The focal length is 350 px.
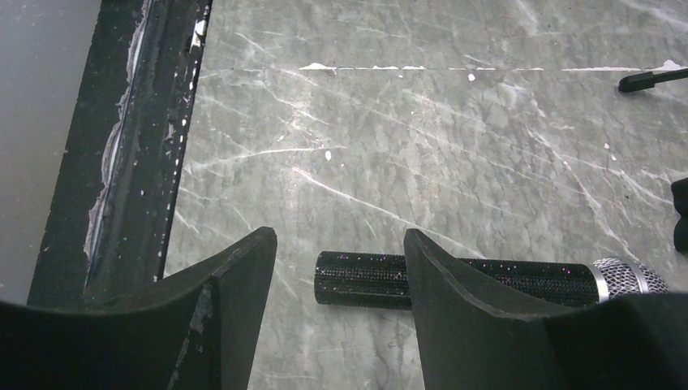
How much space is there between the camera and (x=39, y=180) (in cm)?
32.7

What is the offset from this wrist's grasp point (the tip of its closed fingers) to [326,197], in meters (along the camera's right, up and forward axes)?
(-0.014, 0.015, 0.148)

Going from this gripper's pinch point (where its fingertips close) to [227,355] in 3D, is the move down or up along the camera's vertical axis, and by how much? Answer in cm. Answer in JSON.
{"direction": "down", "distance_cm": 2.6}

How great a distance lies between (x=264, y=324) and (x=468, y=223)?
0.594ft

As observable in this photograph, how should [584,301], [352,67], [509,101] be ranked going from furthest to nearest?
[352,67], [509,101], [584,301]

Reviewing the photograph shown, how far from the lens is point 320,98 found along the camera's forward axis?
12.53 inches

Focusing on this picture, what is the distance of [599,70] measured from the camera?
29.6cm

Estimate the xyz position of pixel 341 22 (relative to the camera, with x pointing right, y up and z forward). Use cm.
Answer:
(-0.9, 16.3, 33.4)

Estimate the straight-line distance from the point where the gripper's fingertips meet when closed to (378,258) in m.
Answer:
0.110

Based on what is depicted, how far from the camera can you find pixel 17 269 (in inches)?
12.16

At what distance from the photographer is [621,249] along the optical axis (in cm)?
26.4

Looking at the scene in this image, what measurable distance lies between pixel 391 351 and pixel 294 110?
217 mm

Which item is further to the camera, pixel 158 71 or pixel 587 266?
pixel 158 71

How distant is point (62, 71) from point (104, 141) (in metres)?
0.099

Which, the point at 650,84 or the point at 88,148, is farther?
the point at 88,148

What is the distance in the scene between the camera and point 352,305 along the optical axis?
10.03 inches

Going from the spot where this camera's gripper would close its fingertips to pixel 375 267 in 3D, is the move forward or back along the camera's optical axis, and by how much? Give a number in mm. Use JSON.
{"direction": "forward", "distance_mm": 98}

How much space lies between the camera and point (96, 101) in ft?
1.109

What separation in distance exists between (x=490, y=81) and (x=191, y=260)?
29.9cm

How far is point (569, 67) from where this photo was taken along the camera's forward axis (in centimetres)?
30.0

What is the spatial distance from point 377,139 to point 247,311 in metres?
0.216

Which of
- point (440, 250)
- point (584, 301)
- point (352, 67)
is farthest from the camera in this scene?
point (352, 67)

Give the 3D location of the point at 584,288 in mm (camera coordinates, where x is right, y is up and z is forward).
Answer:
(150, -61, 224)

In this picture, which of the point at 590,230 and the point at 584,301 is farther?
the point at 590,230

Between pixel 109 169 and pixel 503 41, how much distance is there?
0.375 meters

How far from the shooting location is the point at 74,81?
34.7cm

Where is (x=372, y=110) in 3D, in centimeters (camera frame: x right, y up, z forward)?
(2.0, 7.3, 31.0)
